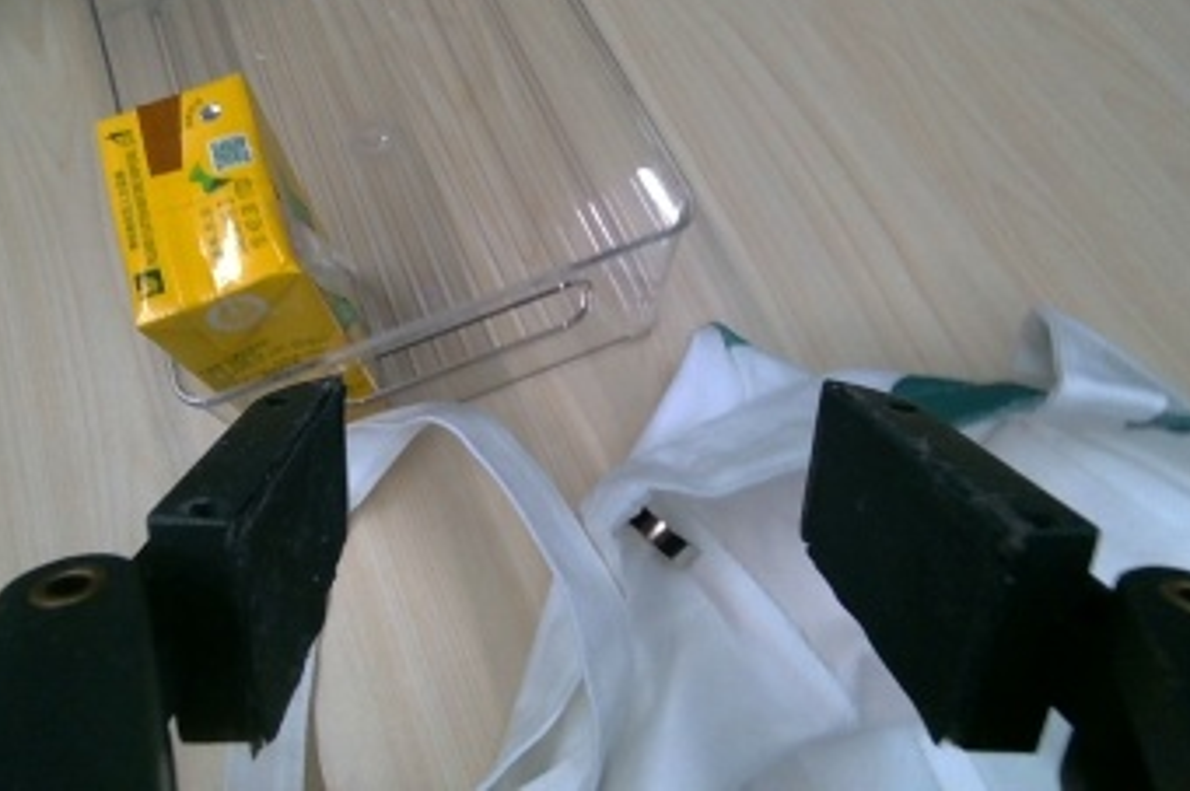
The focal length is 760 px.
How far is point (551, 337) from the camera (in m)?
0.289
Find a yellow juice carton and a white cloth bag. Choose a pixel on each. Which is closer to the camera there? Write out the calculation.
Yellow juice carton: pixel (243, 295), depth ≈ 17.7 cm
White cloth bag: pixel (708, 684), depth ≈ 21.5 cm
Depths: 17.7 < 21.5
Closer to the camera: yellow juice carton
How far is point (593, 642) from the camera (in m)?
0.189
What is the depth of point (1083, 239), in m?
0.291
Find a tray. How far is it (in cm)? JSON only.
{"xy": [463, 131], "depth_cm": 32.7}
